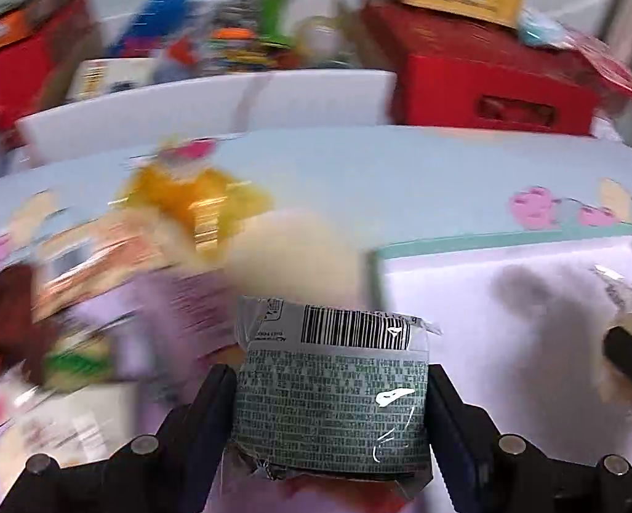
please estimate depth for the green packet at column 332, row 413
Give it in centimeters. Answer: 10.0
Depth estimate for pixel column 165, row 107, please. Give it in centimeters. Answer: 34.0
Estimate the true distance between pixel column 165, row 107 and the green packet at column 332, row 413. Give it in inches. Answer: 13.6
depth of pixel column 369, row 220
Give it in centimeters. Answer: 28.8
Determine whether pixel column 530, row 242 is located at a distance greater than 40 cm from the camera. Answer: no
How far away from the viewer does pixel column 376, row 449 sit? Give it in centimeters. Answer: 9.6
